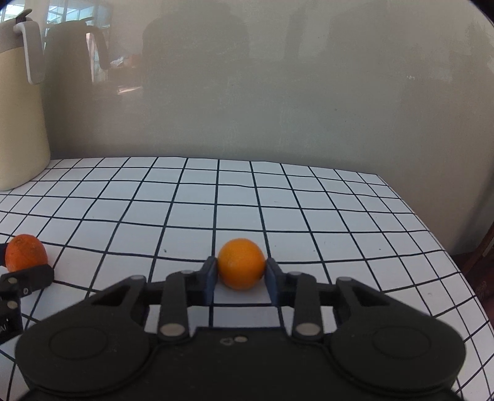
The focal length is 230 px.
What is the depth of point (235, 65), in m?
0.291
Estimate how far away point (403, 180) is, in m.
0.408
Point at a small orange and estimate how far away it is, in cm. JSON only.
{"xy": [241, 263], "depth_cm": 13.3}
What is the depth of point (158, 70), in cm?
28.6
